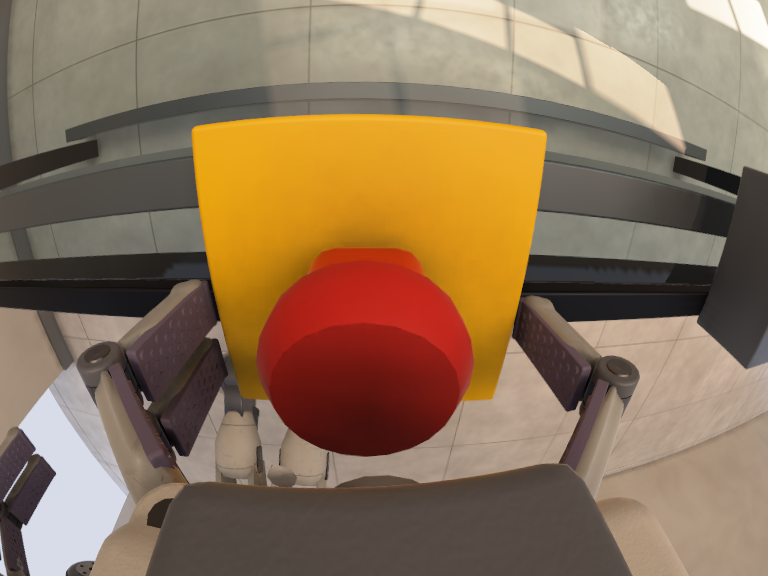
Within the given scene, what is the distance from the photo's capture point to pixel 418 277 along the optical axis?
7.2cm

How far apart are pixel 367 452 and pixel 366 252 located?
0.053 m

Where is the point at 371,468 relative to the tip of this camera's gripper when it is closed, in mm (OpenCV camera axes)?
(-54, 863, 1416)

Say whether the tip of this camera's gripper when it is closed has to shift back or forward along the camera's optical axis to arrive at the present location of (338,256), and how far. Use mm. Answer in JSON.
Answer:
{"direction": "back", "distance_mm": 37}

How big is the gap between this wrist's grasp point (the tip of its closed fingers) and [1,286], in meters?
0.294

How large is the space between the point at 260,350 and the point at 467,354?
0.044 meters

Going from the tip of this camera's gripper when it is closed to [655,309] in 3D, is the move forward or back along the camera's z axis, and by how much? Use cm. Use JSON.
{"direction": "forward", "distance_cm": 4.7}

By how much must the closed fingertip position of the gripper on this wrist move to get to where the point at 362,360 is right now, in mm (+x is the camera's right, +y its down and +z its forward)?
(3, -1, -67)

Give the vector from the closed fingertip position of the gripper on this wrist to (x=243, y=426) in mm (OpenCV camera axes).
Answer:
(-298, 287, 547)

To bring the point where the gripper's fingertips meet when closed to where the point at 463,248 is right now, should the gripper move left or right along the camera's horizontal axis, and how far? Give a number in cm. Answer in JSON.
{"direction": "right", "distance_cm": 3.2}

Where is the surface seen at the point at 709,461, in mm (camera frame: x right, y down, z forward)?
(2593, 1382, 1675)

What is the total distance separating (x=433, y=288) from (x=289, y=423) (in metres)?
0.044

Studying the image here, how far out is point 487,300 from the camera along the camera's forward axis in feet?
0.389

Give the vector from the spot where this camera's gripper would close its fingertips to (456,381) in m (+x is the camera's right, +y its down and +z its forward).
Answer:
(0.022, 0.005, -0.064)

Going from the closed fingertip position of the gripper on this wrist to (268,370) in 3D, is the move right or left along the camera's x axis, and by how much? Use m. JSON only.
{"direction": "left", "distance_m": 0.017}

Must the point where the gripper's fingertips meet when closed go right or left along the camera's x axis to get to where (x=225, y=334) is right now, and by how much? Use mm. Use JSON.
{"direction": "left", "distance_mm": 53}

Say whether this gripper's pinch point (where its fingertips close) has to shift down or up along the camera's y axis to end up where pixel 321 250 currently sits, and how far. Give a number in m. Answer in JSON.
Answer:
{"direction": "up", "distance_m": 0.026}

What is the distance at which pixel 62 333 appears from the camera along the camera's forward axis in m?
1.149

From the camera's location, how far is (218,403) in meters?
1.324

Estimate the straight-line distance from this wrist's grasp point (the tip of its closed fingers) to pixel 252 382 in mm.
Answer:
53
